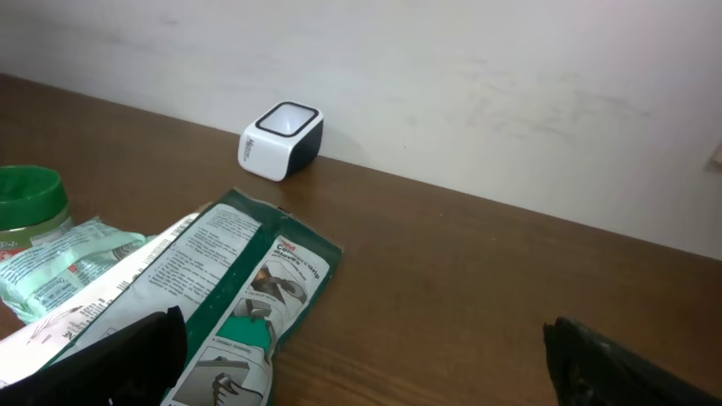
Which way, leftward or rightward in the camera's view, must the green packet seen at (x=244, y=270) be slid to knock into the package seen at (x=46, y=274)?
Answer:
Leftward.
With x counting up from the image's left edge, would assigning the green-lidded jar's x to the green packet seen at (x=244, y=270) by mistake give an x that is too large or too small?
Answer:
Too small.
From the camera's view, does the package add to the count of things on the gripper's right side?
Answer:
No.
